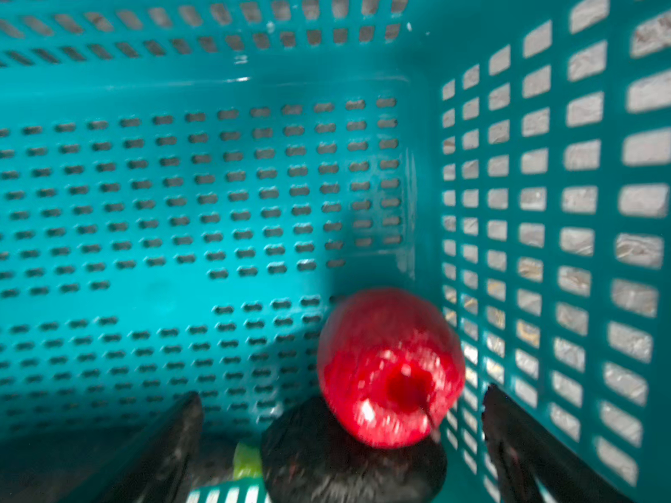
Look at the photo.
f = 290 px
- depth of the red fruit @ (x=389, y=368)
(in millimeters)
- Depth: 105 mm.
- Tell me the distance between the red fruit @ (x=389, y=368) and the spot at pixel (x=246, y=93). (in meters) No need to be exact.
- Approximately 0.13 m.
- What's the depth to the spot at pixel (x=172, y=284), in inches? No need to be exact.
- Somewhere near 6 in.
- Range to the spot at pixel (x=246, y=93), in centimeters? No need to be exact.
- I'd say 13 cm.
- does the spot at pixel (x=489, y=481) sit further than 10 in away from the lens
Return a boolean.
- false
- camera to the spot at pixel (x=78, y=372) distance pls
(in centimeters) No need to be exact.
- About 16 cm from the camera.
